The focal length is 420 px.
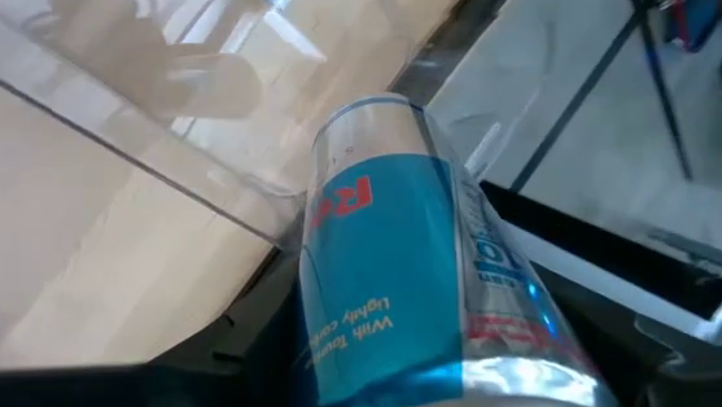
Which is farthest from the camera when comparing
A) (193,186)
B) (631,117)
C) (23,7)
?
(631,117)

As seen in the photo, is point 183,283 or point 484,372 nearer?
point 484,372

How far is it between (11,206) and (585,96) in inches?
76.36

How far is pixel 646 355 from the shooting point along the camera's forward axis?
0.197 ft

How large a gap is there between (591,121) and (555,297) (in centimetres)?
202.3

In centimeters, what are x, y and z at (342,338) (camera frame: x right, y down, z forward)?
(-0.3, 2.2, 6.9)

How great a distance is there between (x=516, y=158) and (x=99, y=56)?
1.65 m

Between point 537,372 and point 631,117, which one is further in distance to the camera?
point 631,117

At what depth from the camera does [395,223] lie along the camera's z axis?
87mm

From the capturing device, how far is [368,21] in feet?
0.89

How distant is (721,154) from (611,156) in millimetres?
1176

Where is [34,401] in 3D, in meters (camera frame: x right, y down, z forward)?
(-0.029, 0.018, 0.038)

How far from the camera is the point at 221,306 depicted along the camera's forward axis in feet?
0.94

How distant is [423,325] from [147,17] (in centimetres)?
21.9

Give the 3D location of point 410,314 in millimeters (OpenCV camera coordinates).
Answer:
(8, 18, 68)

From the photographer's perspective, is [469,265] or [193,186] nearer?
[469,265]

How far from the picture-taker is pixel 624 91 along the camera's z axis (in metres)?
1.86

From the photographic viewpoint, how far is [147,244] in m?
0.25

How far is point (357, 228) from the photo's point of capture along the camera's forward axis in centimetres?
9.0

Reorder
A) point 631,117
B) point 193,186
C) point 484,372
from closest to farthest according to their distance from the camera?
point 484,372
point 193,186
point 631,117

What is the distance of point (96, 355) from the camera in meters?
0.26

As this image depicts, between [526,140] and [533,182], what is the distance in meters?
0.20

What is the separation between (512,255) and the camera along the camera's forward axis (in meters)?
0.08
